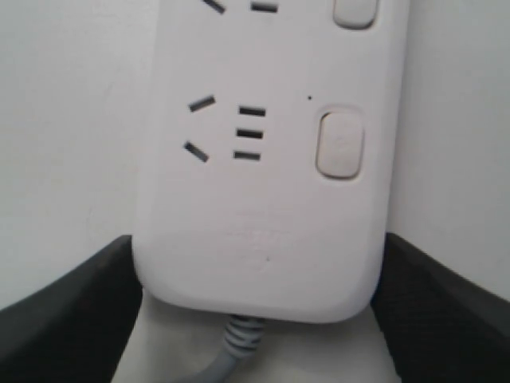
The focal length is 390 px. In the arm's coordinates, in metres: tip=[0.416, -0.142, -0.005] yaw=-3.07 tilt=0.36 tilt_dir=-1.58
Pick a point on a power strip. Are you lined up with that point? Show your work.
Power strip: pixel (266, 175)
Where the gripper would land: (259, 278)
Gap right in the picture ~ 0.001 m
Gap up in the picture ~ 0.031 m
Picture right, in the arm's axes = (cos(yaw), sin(yaw)) = (cos(-3.07), sin(-3.07)) = (-0.997, -0.072)
Picture up, in the arm's axes = (-sin(yaw), cos(yaw)) = (0.072, -0.997)
Move = gap right * picture right + gap up * picture up = 0.001 * (-0.997, -0.072) + 0.031 * (0.072, -0.997) = (0.001, -0.031) m
Goal = tip + move = (0.416, -0.142) + (0.001, -0.031) = (0.417, -0.173) m
Distance to move = sqrt(0.001**2 + (-0.031)**2) = 0.031 m
Lined up (within 0.02 m)? 0.031 >= 0.02, so no
